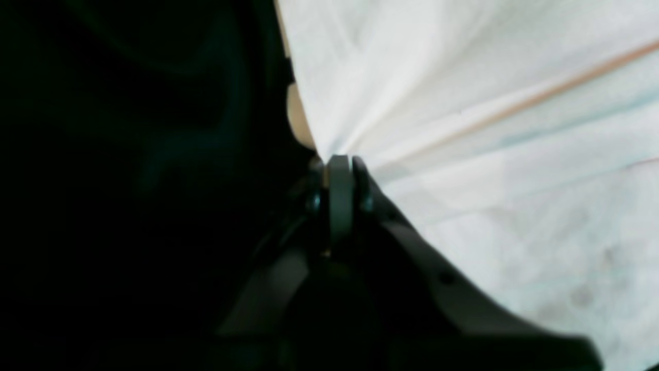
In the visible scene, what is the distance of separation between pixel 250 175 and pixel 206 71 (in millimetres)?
63

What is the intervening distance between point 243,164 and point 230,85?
0.149ft

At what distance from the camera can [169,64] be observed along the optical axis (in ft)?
0.501

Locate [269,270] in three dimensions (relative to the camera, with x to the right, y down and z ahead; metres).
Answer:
(-0.017, 0.021, 0.070)

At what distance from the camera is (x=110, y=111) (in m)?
0.158

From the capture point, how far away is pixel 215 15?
14.8 cm

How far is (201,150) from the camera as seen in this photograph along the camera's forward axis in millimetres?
167

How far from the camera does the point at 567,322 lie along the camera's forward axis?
0.519 feet

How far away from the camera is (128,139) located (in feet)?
0.528

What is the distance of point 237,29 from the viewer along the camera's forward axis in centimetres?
15.1

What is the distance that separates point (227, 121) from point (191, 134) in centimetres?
2.3

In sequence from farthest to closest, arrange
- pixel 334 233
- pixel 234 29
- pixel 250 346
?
1. pixel 234 29
2. pixel 334 233
3. pixel 250 346

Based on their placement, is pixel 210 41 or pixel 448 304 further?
pixel 210 41

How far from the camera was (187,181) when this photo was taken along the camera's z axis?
0.170 metres

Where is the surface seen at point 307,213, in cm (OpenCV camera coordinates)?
(-0.9, 0.8, 9.0)

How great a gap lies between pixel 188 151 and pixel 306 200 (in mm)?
110

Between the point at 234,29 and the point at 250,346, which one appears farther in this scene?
the point at 234,29

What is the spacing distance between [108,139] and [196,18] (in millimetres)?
85

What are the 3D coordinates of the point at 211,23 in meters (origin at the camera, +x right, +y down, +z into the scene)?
(-0.066, -0.088, 0.149)

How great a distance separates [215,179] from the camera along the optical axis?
0.564 feet

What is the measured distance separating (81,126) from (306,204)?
0.154 m

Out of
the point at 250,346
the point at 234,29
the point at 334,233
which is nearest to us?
the point at 250,346

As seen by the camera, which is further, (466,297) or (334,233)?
(334,233)
